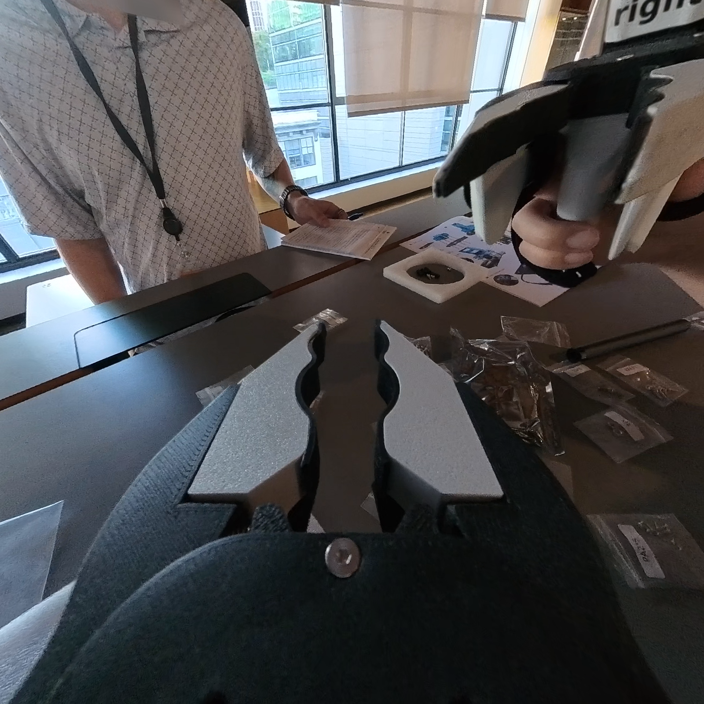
Prompt: How far off is pixel <656, 81> from whoever took this picture, in millimetres? Answer in a sentence.
Response: Looking through the camera, pixel <656, 81> is about 104 mm away.

Prompt: Let me know whether pixel <255, 14> is farther from the camera than 5000 mm.
Response: No.

Prompt: How much distance separates the camera from pixel <329, 245>, in millimetres? Answer in a sentence.
Response: The camera sees pixel <329, 245> at a depth of 572 mm.

Prompt: Let me know how far beyond pixel <304, 297> pixel <209, 139> sits along the viewing direction. Report lengths in millimetres. Answer in a sentence.
Response: Compared with pixel <304, 297>, pixel <209, 139> is farther from the lens by 99 mm.

Prompt: Find the depth of pixel <289, 507>. Report lengths in millimetres. Answer in a sentence.
Response: By my estimate, pixel <289, 507> is 75 mm from the camera.

Prompt: Distance from pixel <656, 81> to pixel <289, 507>, in millimetres? Answer in a sentence.
Response: Pixel <656, 81> lies at a distance from pixel <289, 507> of about 185 mm.

Prompt: camera to pixel <211, 613> distance pls
Report lengths in millimetres. Answer in a sentence.
Response: The depth at pixel <211, 613> is 44 mm.

